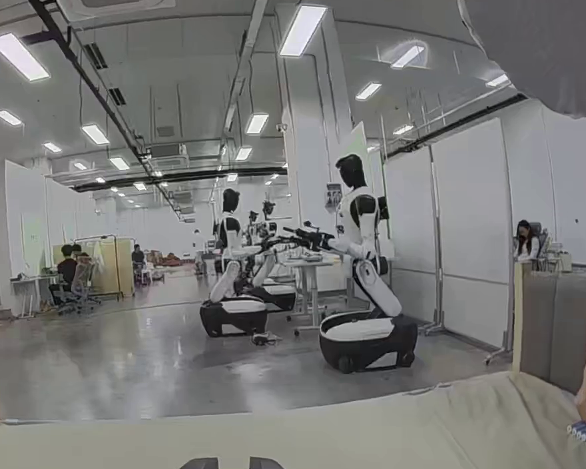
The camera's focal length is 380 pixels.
(1) Please determine how far apart the surface at (344, 109) and the surface at (378, 209) are.
(A) 9.4 feet
(B) 14.5 feet
Solution: B
(2) please estimate depth for the surface at (344, 109)
(A) 21.5 feet
(B) 46.7 feet
Solution: A
(3) How far does the surface at (120, 410) sit from the surface at (210, 346)?
(A) 10.1 feet
(B) 20.0 feet
(C) 5.1 feet
Solution: C
(4) Where along the depth axis is the surface at (518, 378), counting from the camera?
(A) 3.6 feet
(B) 7.5 feet
Solution: A
(5) Camera-to-surface at (210, 346) range?
(A) 11.6 feet
(B) 7.5 feet
Solution: A
(6) Could you check if the surface at (120, 410) is closer to the camera than 3 feet?
(A) No
(B) Yes
Solution: A
(7) Tell me how far into the scene the surface at (97, 326) sits, measured from the camera.
(A) 7.5 feet
(B) 15.5 feet
(C) 32.0 feet
(D) 3.6 feet
Solution: B
(8) distance the surface at (518, 378) and the surface at (97, 326)
(A) 16.9 feet
(B) 24.4 feet
Solution: A
